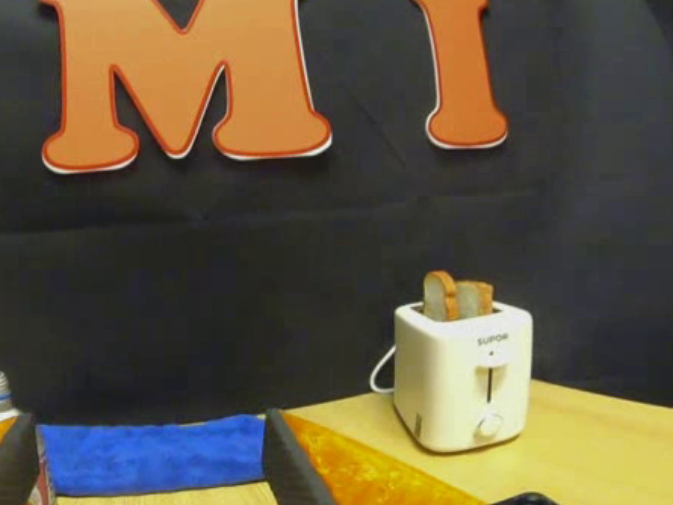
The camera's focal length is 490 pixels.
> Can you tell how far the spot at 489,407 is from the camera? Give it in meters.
0.497 meters
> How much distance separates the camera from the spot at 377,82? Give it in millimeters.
656 millimeters
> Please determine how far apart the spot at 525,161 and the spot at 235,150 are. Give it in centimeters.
46.5 centimeters
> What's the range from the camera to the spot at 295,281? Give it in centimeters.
64.4 centimeters
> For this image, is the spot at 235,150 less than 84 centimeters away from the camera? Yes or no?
Yes
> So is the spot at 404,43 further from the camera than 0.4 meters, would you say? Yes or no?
Yes
